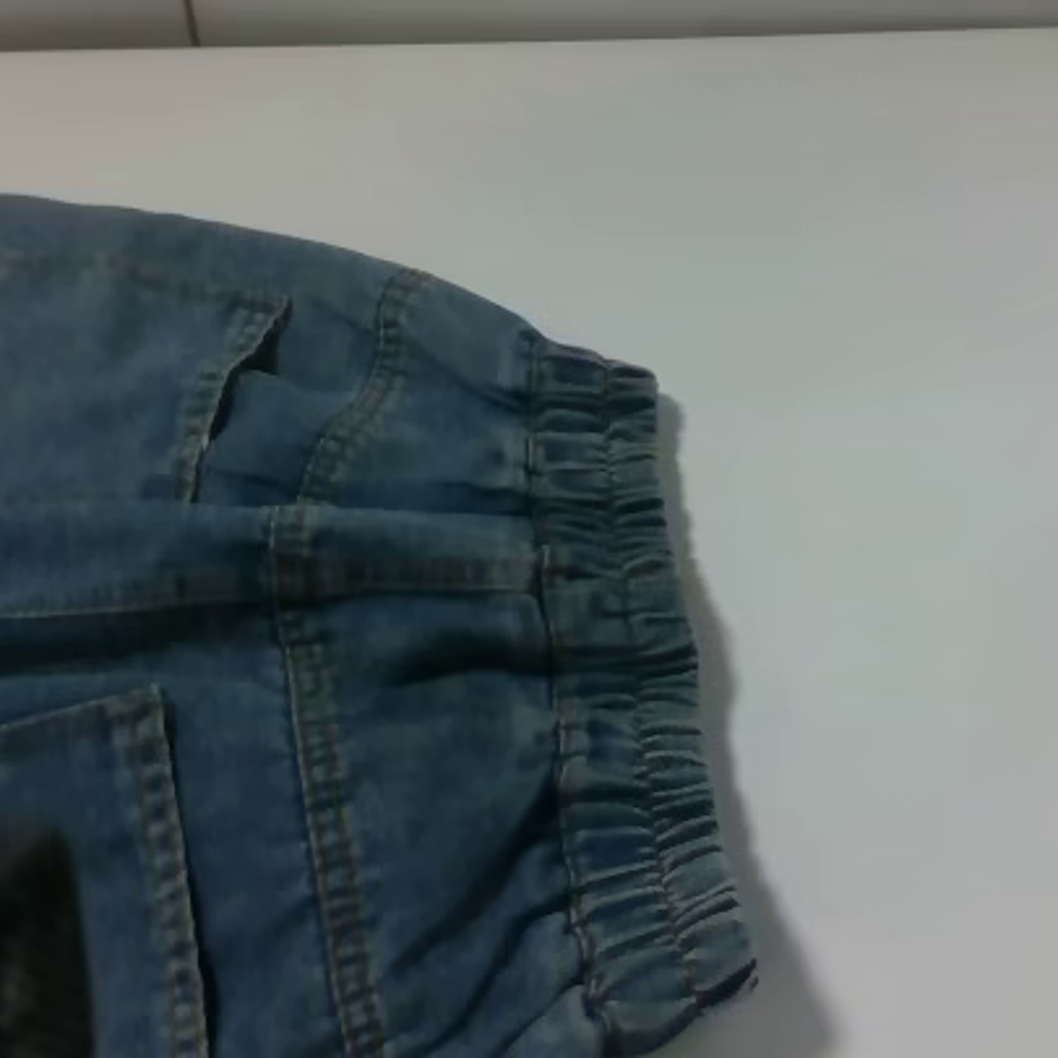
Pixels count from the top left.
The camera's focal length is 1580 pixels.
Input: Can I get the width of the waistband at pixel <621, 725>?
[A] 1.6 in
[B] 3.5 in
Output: A
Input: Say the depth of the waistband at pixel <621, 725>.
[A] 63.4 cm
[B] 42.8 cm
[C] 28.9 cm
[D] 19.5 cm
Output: B
